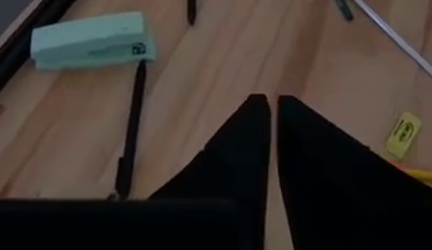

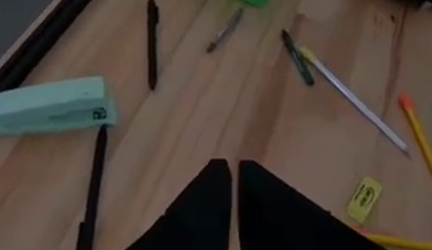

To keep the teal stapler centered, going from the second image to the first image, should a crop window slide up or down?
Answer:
up
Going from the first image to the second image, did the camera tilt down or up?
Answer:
up
